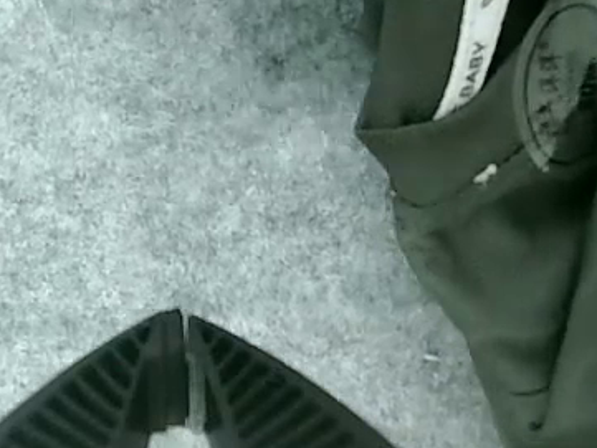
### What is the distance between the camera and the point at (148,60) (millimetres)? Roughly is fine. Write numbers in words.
One hundred seventy-six millimetres.

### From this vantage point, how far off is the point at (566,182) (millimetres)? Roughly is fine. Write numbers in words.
One hundred seventy-five millimetres.

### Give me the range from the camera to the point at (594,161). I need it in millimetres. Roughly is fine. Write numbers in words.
One hundred seventy-five millimetres.

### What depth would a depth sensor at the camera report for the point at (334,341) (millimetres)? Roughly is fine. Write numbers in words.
One hundred ninety-eight millimetres.

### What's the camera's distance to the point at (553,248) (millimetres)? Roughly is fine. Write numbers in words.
One hundred eighty-two millimetres.

